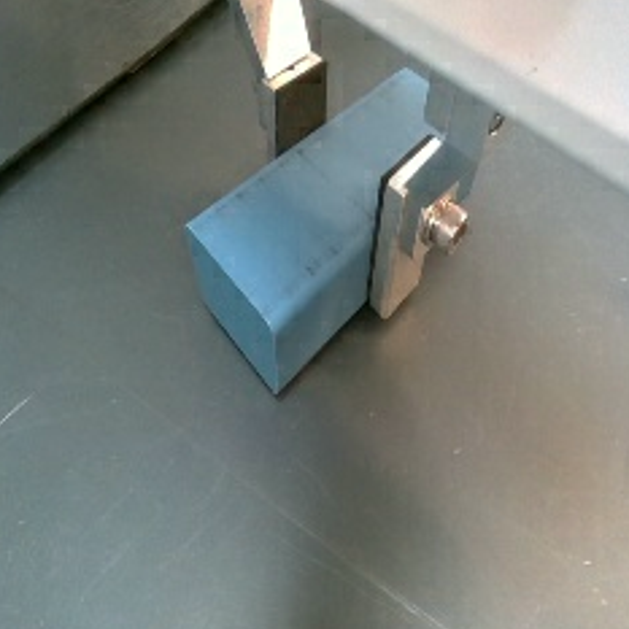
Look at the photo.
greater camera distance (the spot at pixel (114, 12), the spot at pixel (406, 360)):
the spot at pixel (114, 12)
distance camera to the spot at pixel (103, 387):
5.1 in
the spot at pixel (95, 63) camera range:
7.6 in
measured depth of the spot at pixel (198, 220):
5.2 in
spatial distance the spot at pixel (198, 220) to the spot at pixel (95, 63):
4.3 in
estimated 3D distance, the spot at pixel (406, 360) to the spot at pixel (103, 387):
3.7 in
